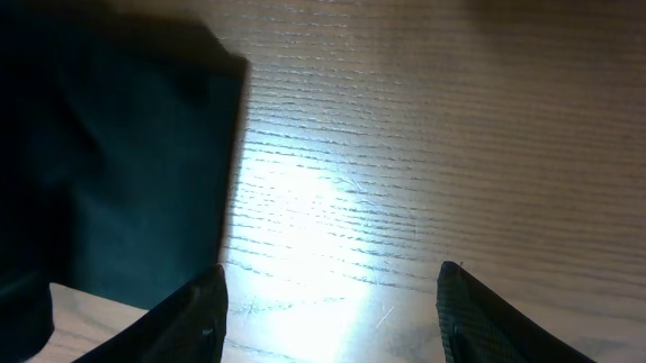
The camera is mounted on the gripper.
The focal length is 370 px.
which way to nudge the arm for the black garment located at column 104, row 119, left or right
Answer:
Left.
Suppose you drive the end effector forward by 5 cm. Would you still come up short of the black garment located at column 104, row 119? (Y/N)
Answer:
Y.
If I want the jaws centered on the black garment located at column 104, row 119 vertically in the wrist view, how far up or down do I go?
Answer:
0.9 cm up.
